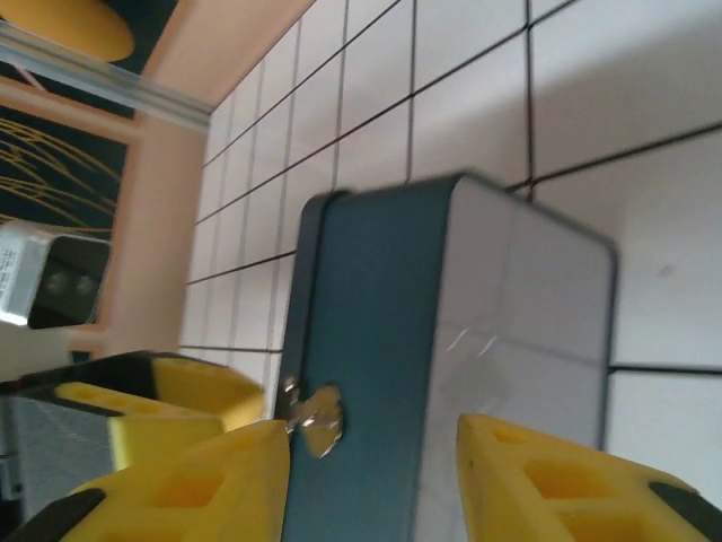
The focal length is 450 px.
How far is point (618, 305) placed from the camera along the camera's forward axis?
0.661 ft

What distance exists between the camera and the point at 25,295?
177 mm

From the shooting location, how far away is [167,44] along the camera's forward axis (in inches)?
25.74

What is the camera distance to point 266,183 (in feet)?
1.759

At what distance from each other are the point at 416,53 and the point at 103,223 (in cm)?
59.3

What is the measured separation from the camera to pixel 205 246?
26.60 inches

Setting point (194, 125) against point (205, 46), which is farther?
point (194, 125)

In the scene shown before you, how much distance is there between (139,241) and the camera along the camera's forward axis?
0.735 meters

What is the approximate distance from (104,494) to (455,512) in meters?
0.103

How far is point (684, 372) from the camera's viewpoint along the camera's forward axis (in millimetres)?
178

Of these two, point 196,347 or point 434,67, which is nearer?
point 434,67

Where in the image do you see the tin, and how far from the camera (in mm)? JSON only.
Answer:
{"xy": [384, 338], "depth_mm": 139}

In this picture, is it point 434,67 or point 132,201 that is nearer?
point 434,67

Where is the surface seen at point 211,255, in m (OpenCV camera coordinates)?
(-0.218, -0.029, 0.650)

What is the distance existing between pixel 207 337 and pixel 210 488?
57.8 centimetres

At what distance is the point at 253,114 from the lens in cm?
60.8

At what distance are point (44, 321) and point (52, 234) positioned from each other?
3.7 cm

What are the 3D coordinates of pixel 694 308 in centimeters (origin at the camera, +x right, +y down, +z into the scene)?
(13.5, 1.3, 17.9)
